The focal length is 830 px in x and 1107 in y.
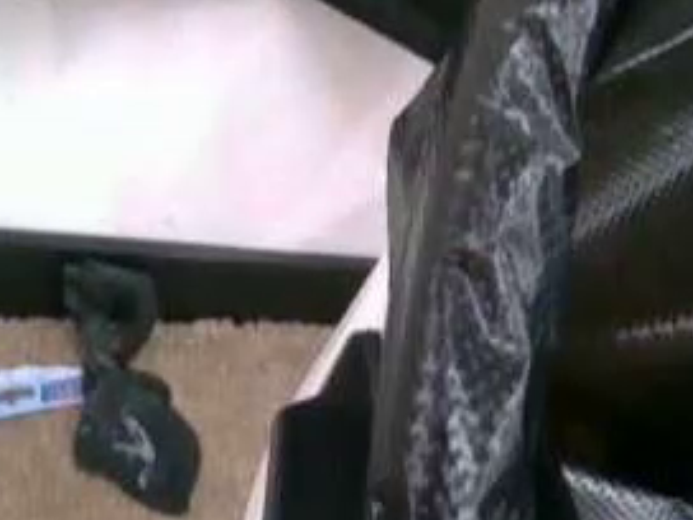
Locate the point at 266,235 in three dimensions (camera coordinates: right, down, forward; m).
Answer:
(-0.057, -0.012, 0.595)

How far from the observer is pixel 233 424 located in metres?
0.569

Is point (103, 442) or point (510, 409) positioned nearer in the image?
point (510, 409)

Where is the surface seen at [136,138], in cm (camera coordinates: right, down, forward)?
(-12.7, -5.4, 50.6)

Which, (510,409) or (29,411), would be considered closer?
(510,409)

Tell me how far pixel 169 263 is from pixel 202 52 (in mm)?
123

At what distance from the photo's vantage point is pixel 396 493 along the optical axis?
92 millimetres

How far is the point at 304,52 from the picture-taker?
52.0 centimetres

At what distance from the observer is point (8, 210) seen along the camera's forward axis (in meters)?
0.497

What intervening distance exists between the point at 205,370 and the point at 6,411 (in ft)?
0.463

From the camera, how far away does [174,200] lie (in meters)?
0.544

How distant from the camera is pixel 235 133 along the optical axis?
0.534m

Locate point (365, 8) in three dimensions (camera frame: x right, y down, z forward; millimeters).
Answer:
(11, -105, 483)

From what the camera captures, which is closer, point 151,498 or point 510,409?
point 510,409

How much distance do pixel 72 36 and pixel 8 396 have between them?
0.558ft

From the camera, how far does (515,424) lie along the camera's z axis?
91 millimetres

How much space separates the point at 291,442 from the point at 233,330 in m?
0.509

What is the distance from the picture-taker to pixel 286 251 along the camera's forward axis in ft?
2.008

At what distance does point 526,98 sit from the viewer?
3.75 inches

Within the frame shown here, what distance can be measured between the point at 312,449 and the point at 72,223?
0.444 m

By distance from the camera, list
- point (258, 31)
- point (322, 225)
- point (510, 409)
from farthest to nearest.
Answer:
1. point (322, 225)
2. point (258, 31)
3. point (510, 409)

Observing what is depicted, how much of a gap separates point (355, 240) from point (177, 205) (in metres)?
0.148

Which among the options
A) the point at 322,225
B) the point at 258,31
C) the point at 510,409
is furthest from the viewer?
the point at 322,225
